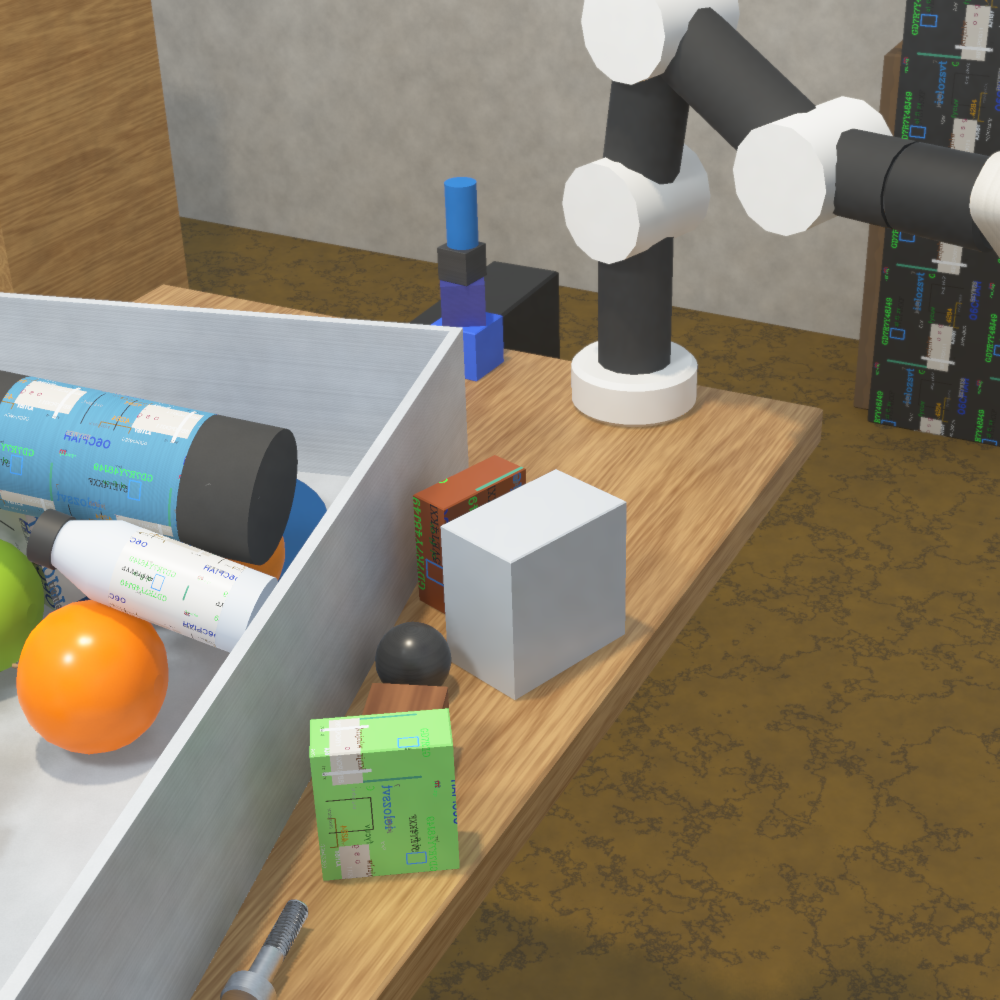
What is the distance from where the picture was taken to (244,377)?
112.3 centimetres

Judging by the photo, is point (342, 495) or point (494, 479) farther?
point (494, 479)

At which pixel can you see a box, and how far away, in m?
(534,581), 0.888 m

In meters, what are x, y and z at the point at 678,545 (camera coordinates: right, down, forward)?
(0.115, 0.029, 1.054)

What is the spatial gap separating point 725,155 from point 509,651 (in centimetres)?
271.0

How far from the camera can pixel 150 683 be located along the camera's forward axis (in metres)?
0.854

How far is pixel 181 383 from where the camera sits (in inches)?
44.80

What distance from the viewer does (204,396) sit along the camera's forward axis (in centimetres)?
113.9

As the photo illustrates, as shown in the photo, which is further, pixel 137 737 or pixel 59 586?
pixel 59 586

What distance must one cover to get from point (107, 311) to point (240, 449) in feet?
1.036

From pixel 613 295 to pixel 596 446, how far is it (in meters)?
0.109

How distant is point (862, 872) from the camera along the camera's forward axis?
6.781 feet

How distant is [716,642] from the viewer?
2518mm

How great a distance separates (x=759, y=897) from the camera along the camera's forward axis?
6.671 ft

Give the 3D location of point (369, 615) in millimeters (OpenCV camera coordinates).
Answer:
(-75, 66, 933)

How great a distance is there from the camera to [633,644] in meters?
0.959

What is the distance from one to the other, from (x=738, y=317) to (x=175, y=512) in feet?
9.378

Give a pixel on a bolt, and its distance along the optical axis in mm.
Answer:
(268,957), 726 mm

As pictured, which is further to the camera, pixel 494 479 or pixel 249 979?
pixel 494 479
